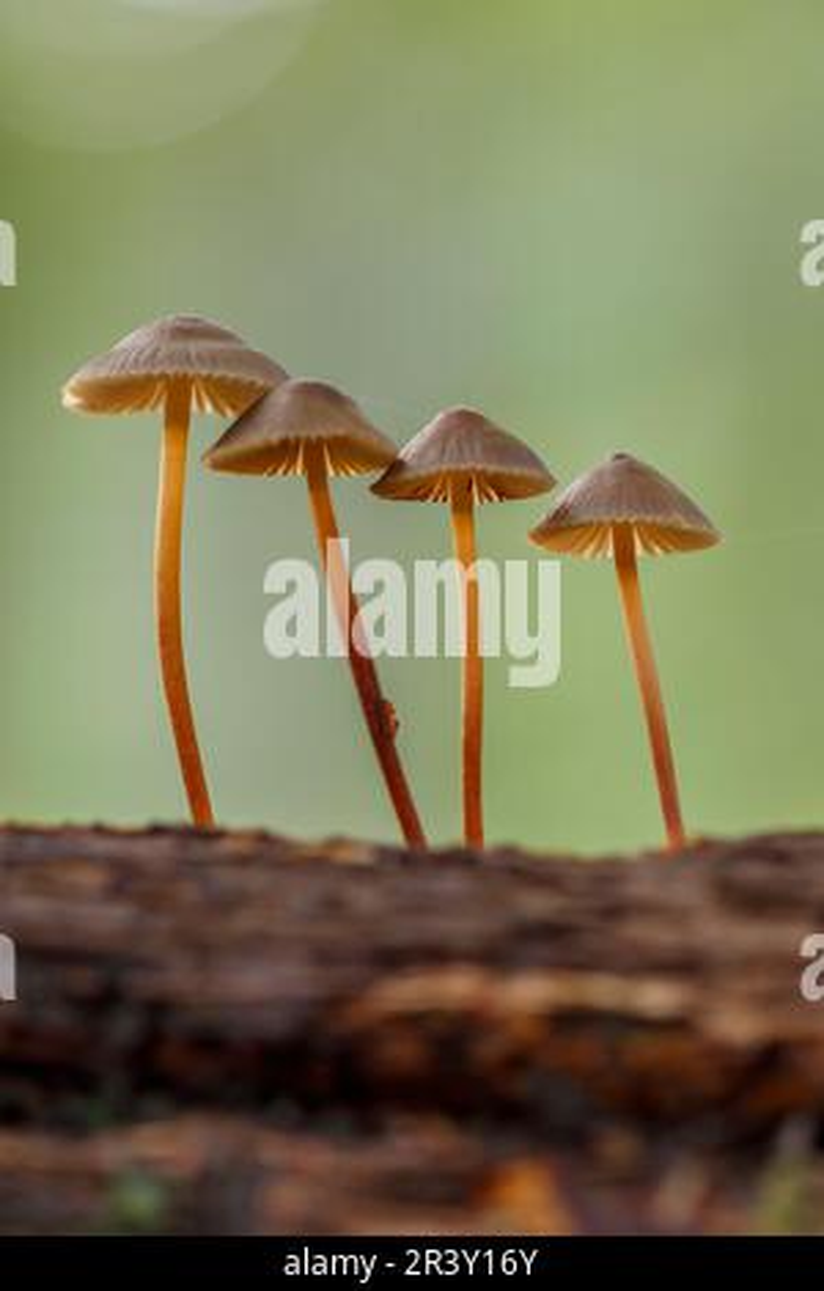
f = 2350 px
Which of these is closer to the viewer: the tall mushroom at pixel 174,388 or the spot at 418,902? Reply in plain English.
Between the tall mushroom at pixel 174,388 and the spot at 418,902, the one closer to the camera is the spot at 418,902.
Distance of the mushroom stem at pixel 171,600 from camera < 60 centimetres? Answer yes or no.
yes
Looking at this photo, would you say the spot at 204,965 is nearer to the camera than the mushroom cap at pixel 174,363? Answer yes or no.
yes
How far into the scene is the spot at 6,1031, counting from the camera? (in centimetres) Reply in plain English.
In camera coordinates, the spot at 6,1031 has a depth of 17.4 centimetres.
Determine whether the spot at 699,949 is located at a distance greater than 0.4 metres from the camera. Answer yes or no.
no
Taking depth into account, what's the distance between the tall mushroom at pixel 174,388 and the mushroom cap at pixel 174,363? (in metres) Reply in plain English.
The straight-line distance between the tall mushroom at pixel 174,388 and the mushroom cap at pixel 174,363 is 0.013 metres.
